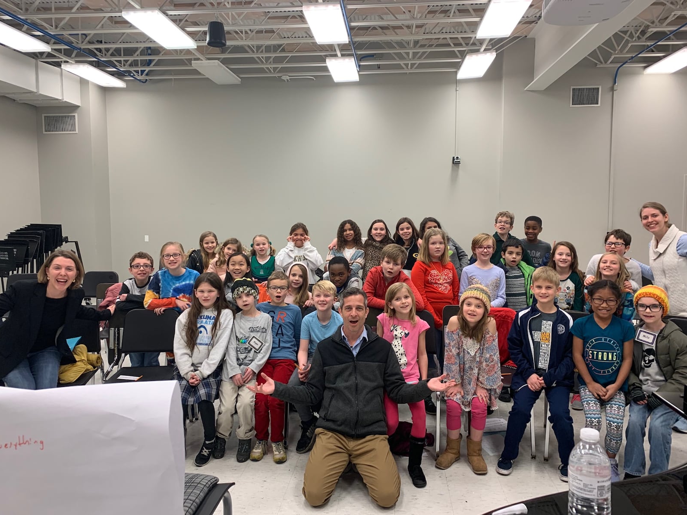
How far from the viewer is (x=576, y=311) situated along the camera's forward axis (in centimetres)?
387

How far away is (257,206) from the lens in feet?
27.7

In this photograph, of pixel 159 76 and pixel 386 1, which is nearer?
pixel 386 1

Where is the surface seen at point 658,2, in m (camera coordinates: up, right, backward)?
(3.32, 4.09, -6.12)

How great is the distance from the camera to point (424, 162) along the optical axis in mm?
8084

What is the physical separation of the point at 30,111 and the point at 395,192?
6.66 meters

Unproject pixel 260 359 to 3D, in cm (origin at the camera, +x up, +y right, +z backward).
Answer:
(-72, -58, -332)

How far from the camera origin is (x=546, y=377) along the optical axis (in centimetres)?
303

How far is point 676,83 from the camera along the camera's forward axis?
7.52 meters

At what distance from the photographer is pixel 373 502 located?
2.68 meters

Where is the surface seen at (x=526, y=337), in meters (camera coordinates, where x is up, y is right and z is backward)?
(-0.54, 1.23, -3.17)

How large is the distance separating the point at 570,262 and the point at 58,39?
21.8ft

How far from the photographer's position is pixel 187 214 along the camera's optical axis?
28.1ft

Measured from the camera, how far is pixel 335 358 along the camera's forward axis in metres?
2.89

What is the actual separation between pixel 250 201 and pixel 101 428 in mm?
7793

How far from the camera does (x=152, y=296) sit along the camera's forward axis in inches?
155

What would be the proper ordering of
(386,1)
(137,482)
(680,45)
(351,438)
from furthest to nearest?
(680,45) → (386,1) → (351,438) → (137,482)

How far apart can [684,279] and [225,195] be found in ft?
22.7

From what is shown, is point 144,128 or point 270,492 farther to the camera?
point 144,128

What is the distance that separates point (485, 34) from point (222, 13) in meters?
3.25

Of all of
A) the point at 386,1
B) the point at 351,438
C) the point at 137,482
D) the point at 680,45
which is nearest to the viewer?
the point at 137,482

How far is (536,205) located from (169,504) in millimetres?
7767

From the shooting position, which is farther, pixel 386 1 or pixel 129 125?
pixel 129 125
